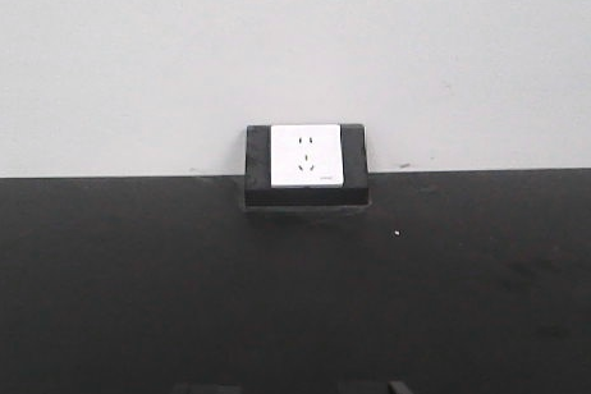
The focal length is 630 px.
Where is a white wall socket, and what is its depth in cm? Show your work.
Pixel: (306, 151)
Edges: (271, 155), (340, 155)
Size in pixels = 340 - 271 = 69 px
Actual size ≈ 8.2 cm
Depth = focal length * actual size / size in pixels = 630 * 8.2 / 69 = 74.9 cm
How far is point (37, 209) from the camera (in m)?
0.749
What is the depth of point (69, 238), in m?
0.695
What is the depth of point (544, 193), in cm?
76.3
